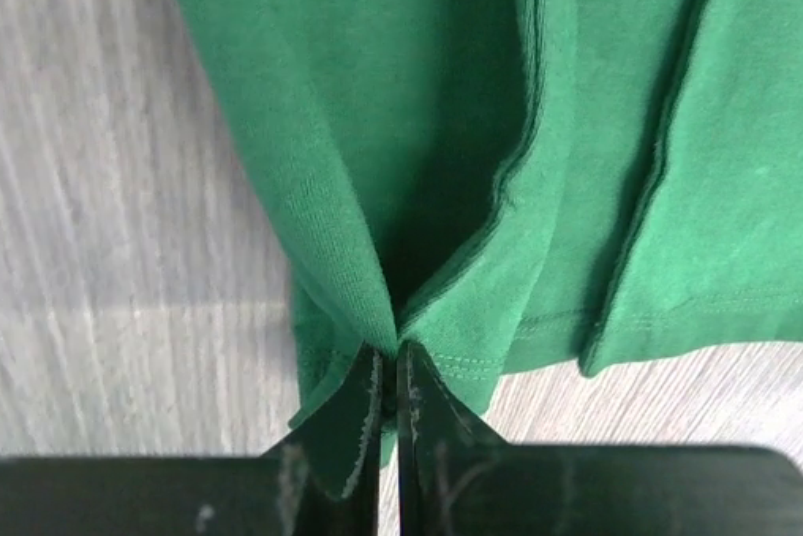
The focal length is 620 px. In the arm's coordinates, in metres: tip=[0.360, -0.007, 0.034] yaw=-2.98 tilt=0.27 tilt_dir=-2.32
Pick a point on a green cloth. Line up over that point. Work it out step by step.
Green cloth: pixel (546, 127)
Where the gripper would land: (386, 317)
Error right in the image ≈ 0.034 m
Error up in the image ≈ 0.049 m
Image right, in the arm's axes = (cos(yaw), sin(yaw)) = (cos(-2.98), sin(-2.98)) = (-0.987, -0.161)
Image up, in the arm's axes = (-sin(yaw), cos(yaw)) = (0.161, -0.987)
Move = error right × image right + error up × image up = 0.034 × (-0.987, -0.161) + 0.049 × (0.161, -0.987) = (-0.026, -0.054) m
Target = tip + move = (0.360, -0.007) + (-0.026, -0.054) = (0.334, -0.061) m
Distance to move = √((-0.026)² + (-0.054)²) = 0.060 m
Lined up already (within 0.02 m)? 0.060 ≥ 0.02, so no
